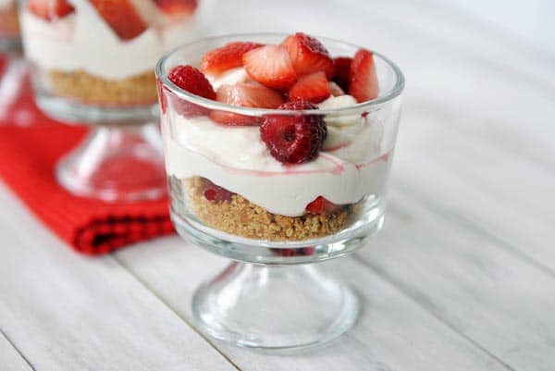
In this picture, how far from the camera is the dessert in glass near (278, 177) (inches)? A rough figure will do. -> The camera is 18 inches from the dessert in glass near (278, 177).
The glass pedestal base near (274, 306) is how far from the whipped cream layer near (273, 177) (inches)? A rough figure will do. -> About 3 inches.
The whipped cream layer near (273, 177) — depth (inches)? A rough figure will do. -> The whipped cream layer near (273, 177) sits about 18 inches away.
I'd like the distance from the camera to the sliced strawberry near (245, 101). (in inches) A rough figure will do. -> Maybe 19 inches.
